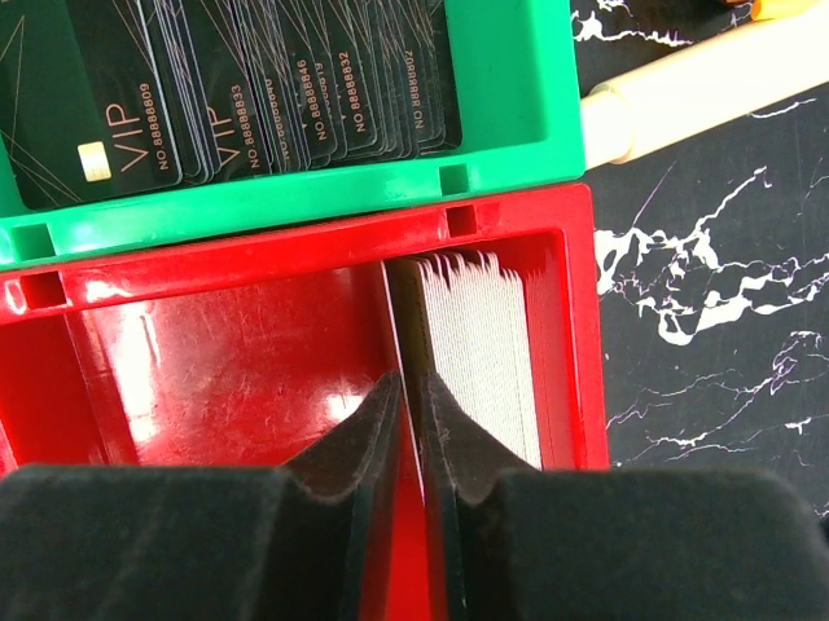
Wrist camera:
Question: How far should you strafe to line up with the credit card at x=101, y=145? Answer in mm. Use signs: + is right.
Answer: -94

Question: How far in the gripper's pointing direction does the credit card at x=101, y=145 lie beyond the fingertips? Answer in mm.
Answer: 57

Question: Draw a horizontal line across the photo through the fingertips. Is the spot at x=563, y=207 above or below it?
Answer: above

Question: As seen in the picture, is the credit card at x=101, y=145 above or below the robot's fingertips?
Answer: above

